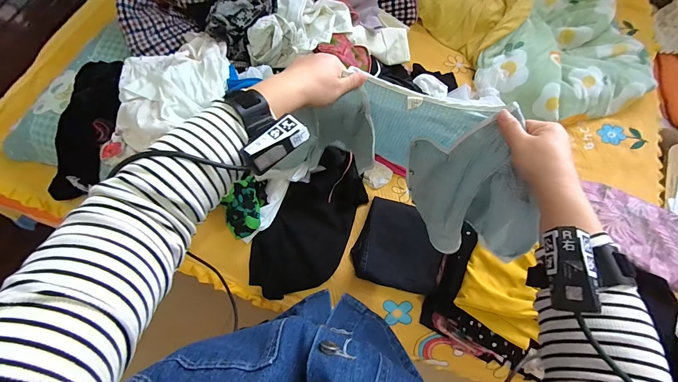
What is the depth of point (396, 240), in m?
0.887
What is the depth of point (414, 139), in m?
0.465
